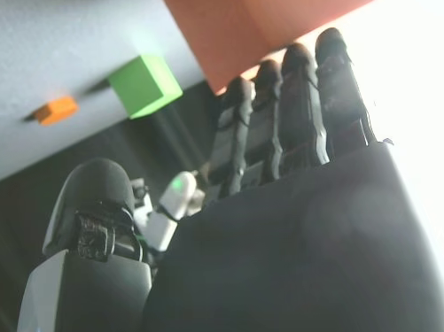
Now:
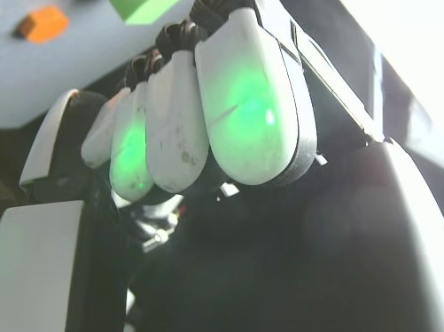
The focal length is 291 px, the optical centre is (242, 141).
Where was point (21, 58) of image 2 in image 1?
[22, 134]
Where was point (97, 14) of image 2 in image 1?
[101, 99]
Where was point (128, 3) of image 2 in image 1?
[138, 102]
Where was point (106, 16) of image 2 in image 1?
[106, 99]
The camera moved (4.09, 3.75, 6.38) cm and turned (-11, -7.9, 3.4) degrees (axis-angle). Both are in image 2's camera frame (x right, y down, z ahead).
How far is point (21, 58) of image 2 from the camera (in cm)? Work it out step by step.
In image 1: (22, 134)
Lens distortion: small
With the camera's turn undone = (22, 134) rotated by (11, 7.9, -3.4) degrees = (75, 91)
Disparity in x = 75 - 21 = 54 px
Pixels from centre = 75 - 242 = -167 px
Depth = (focal length * move right - pixels from centre * move ahead) / disparity = (291 * 4.09 - (-167) * 6.38) / 54 = (1190.19 - (-1065.46)) / 54 = 2255.65 / 54 = 41.8 cm
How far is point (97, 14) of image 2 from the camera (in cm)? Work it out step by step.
In image 1: (101, 99)
Lens distortion: small
With the camera's turn undone = (101, 99) rotated by (11, 7.9, -3.4) degrees = (139, 51)
Disparity in x = 139 - 97 = 42 px
Pixels from centre = 139 - 242 = -103 px
Depth = (focal length * move right - pixels from centre * move ahead) / disparity = (291 * 4.09 - (-103) * 6.38) / 42 = (1190.19 - (-657.14)) / 42 = 1847.33 / 42 = 44.0 cm
